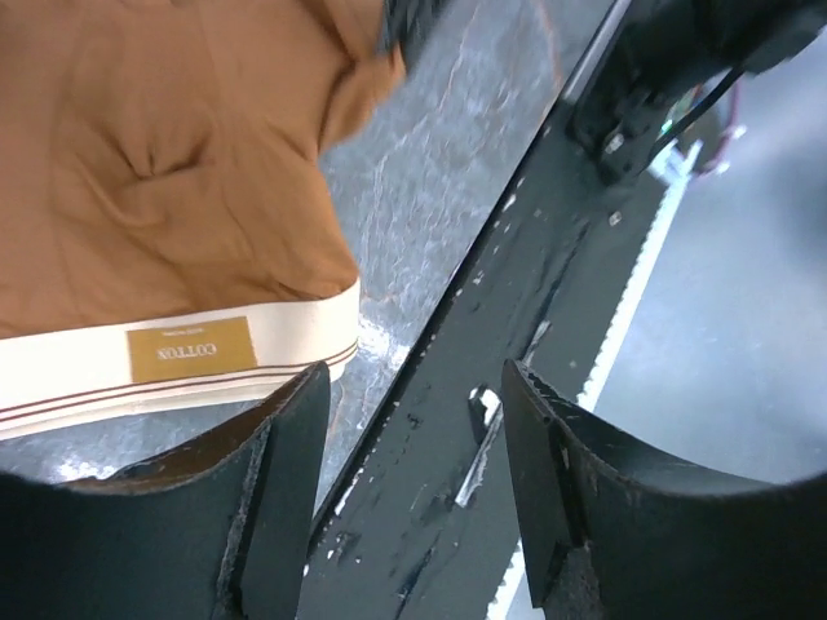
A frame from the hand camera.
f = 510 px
The cream waistband near (70,377) has a depth from the camera of 8.5 in.
Looking down the gripper's axis, the fingertips are behind the fabric near (178,271) by 3.3 in.
Relative to my fingers, the fabric near (178,271) is on my left.
